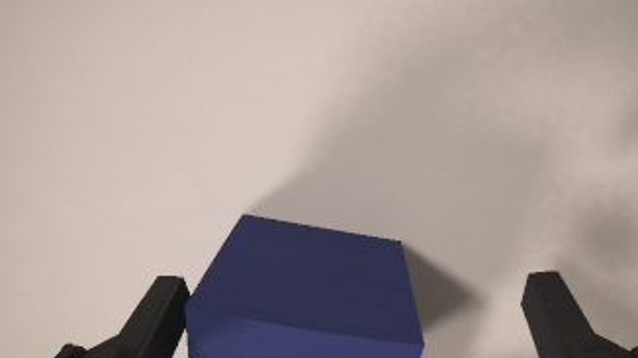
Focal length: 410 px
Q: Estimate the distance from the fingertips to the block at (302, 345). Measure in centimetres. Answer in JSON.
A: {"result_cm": 2.1}
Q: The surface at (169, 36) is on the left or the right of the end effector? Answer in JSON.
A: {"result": "left"}
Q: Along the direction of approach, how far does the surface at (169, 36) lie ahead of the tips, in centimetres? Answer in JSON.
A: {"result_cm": 5.8}
